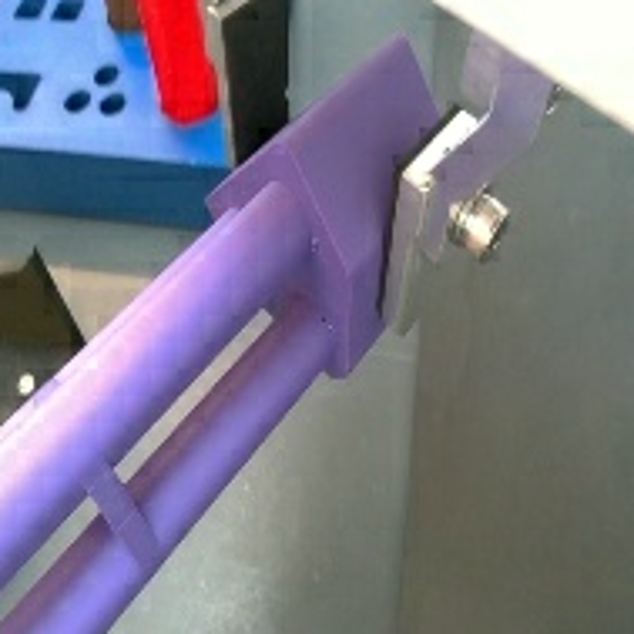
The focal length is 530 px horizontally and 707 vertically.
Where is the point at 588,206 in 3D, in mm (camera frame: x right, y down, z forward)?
(132, -40, 256)

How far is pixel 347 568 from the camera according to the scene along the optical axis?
27.1 centimetres

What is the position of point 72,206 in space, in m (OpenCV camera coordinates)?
(-0.176, -0.060, 0.370)

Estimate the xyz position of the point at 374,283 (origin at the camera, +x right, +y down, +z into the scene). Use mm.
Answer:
(13, -6, 121)

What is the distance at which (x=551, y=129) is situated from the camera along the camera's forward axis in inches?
11.67

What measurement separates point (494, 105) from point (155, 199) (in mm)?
299

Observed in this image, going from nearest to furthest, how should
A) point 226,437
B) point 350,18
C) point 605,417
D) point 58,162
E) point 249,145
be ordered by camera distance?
point 226,437 → point 249,145 → point 605,417 → point 58,162 → point 350,18

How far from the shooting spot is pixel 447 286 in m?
0.318

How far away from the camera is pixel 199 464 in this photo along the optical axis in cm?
11.5

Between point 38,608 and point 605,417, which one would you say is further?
point 605,417

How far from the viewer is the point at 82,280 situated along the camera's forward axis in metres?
0.354

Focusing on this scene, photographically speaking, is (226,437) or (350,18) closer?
(226,437)

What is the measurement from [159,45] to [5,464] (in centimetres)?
26.6

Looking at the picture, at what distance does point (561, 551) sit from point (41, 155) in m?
0.344

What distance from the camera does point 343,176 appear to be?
0.372 ft

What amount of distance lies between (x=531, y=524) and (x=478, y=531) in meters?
0.027

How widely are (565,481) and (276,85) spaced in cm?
16.4

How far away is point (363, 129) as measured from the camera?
117 millimetres

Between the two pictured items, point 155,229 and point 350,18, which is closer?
point 155,229

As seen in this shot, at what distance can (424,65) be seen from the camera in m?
0.445

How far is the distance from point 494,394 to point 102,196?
0.274 metres

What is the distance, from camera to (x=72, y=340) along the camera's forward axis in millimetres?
316

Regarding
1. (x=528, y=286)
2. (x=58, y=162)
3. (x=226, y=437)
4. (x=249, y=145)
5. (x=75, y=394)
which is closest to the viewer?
(x=75, y=394)
